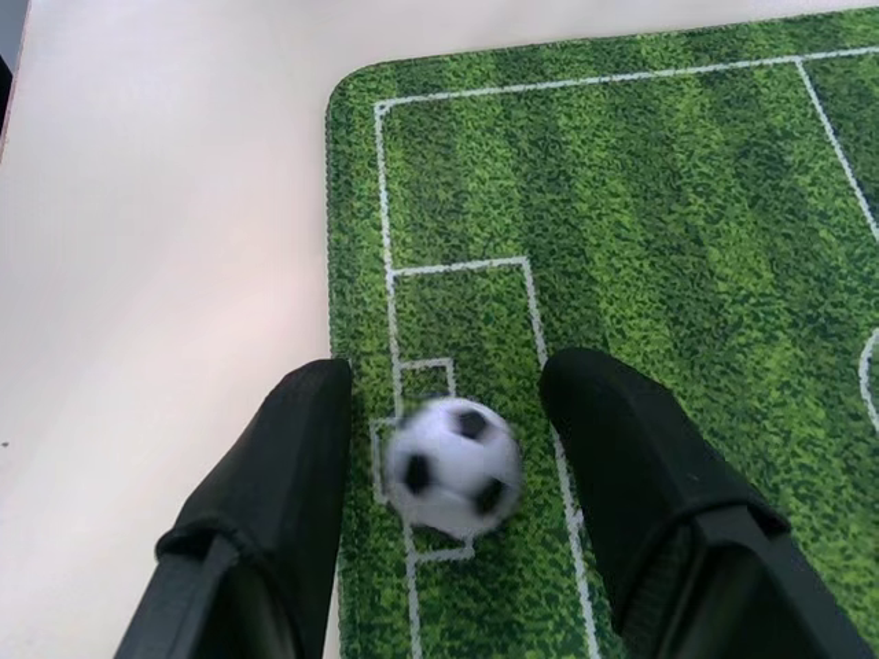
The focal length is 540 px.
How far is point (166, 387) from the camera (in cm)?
11.2
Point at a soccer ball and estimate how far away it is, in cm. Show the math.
Pixel: (453, 463)
Edges: (387, 447), (519, 486)
Span in pixels = sqrt((519 - 387)^2 + (486 - 447)^2) = 138 px
True span ≈ 2.3 cm
Depth = focal length * true span / span in pixels = 540 * 2.3 / 138 = 9.0 cm
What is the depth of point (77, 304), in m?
0.12
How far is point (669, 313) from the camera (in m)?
0.11
